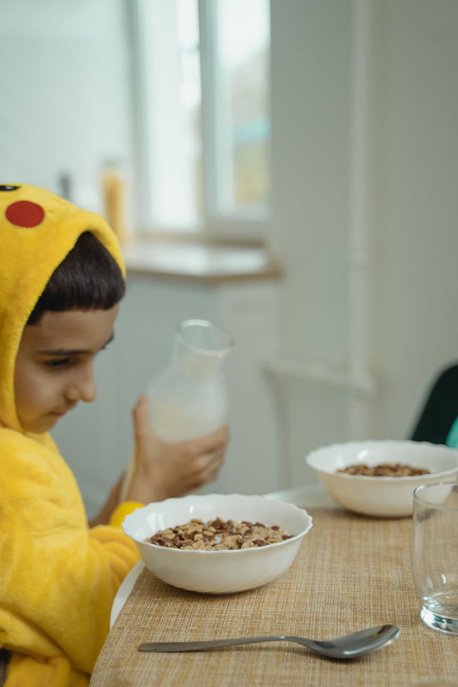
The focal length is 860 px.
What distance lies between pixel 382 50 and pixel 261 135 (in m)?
0.82

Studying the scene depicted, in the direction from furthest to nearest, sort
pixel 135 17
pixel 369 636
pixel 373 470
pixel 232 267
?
1. pixel 135 17
2. pixel 232 267
3. pixel 373 470
4. pixel 369 636

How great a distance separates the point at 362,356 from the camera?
2.17m

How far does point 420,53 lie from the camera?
6.27ft

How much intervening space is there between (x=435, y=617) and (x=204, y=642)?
0.20 metres

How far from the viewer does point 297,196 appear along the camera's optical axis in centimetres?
236

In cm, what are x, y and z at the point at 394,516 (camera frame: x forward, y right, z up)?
(99, 19, -20)

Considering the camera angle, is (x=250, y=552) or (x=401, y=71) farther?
(x=401, y=71)

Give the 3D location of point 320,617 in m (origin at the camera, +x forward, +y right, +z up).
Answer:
(0.75, 0.08, -0.24)

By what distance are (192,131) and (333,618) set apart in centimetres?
255

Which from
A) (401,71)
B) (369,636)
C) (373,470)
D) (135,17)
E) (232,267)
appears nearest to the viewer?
(369,636)

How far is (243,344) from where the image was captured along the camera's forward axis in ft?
7.86

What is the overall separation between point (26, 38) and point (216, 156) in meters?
0.84

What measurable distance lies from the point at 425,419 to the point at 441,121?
0.72 metres

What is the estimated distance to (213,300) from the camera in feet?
7.50

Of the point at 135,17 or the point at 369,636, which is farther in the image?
the point at 135,17

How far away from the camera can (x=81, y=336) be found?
3.29 ft

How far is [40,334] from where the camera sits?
98 cm

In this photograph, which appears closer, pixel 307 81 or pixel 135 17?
pixel 307 81

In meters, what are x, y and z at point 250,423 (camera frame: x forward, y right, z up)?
(2.43, 0.06, -0.23)

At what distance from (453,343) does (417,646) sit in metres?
1.33

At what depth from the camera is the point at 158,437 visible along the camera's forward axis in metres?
1.15

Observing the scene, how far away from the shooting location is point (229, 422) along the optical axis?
2384 millimetres
